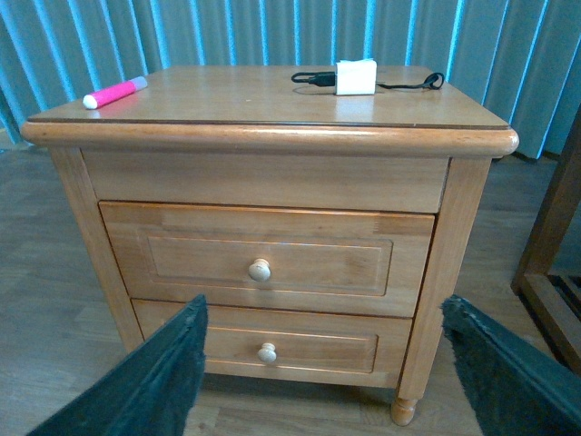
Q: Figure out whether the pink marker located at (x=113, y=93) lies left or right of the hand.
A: left
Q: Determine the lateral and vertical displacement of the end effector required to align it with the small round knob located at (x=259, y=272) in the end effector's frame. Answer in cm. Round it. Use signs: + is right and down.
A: [-5, 19]
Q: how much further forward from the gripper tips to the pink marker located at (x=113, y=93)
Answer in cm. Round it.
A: 38
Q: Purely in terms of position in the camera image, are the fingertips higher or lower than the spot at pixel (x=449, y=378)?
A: higher
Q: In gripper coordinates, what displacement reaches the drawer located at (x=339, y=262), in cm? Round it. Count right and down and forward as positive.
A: [5, 18, 27]
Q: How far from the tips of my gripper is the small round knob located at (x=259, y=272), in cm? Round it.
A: 33
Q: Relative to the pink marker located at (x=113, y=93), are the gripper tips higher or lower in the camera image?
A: lower
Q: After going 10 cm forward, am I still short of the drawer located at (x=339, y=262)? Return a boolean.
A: true
